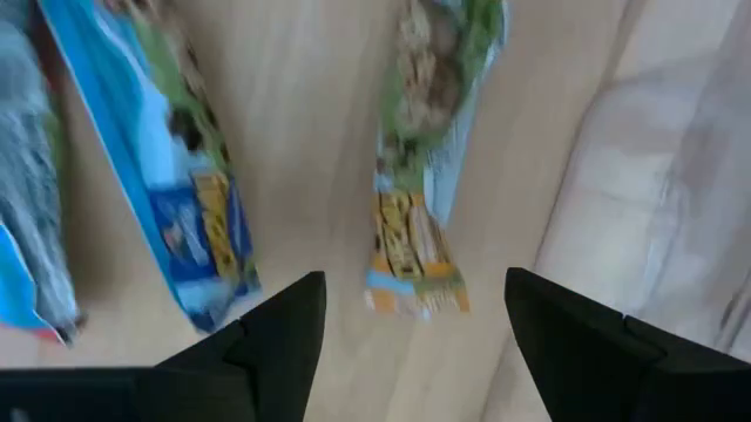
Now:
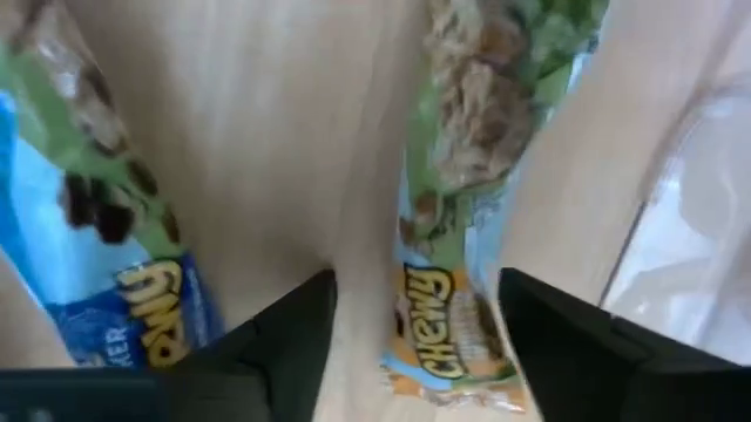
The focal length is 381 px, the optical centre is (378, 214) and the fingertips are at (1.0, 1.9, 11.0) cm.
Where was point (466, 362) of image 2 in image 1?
[422, 263]
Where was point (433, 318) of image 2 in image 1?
[397, 226]
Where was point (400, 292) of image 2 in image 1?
[376, 215]
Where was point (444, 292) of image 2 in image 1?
[405, 207]
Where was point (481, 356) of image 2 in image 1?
[433, 259]
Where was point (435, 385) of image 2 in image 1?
[403, 291]
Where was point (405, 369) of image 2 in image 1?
[381, 281]
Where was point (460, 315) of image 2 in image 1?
[417, 224]
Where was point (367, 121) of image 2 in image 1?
[358, 97]
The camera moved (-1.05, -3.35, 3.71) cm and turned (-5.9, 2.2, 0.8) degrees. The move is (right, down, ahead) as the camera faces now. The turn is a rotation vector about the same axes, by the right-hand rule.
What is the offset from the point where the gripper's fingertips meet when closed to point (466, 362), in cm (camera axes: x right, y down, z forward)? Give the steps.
Match in image 1: (422, 263)
Lens distortion: small
With the camera's turn undone = (422, 263) rotated by (5.9, -2.2, -0.8) degrees = (407, 223)
Parallax in y = 223 − 362 = -139 px
Pixels from centre = 223 − 214 = 9 px
Depth = (focal length × move down − pixels from centre × move ahead) ÷ parallax = (381 × (-3.35) − 9 × 3.71) ÷ (-139) = (-1276.35 − 33.39) ÷ (-139) = -1309.74 ÷ (-139) = 9.4 cm
Right of the camera = (x − centre x) × depth ÷ focal length = (466 − 378) × 9.4 ÷ 381 = 2.2 cm
Down from the camera = (y − centre y) × depth ÷ focal length = (362 − 214) × 9.4 ÷ 381 = 3.7 cm
Offset = (right, down, depth) − fingertips = (2.2, 3.7, 9.4) − (1.0, 1.9, 11.0) = (1.2, 1.8, -1.6) cm
Is that point where the fingertips would close? maybe
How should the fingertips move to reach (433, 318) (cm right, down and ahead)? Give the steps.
Match in image 1: (397, 226)
Lens distortion: small
With the camera's turn undone = (397, 226) rotated by (5.9, -2.2, -0.8) degrees = (382, 187)
Parallax in y = 187 − 318 = -131 px
Pixels from centre = 187 − 214 = -27 px
Depth = (focal length × move down − pixels from centre × move ahead) ÷ parallax = (381 × (-3.35) − (-27) × 3.71) ÷ (-131) = (-1276.35 − (-100.17)) ÷ (-131) = -1176.18 ÷ (-131) = 9.0 cm
Right of the camera = (x − centre x) × depth ÷ focal length = (433 − 378) × 9.0 ÷ 381 = 1.3 cm
Down from the camera = (y − centre y) × depth ÷ focal length = (318 − 214) × 9.0 ÷ 381 = 2.5 cm
Offset = (right, down, depth) − fingertips = (1.3, 2.5, 9.0) − (1.0, 1.9, 11.0) = (0.3, 0.6, -2.0) cm
Is that point where the fingertips would close? yes
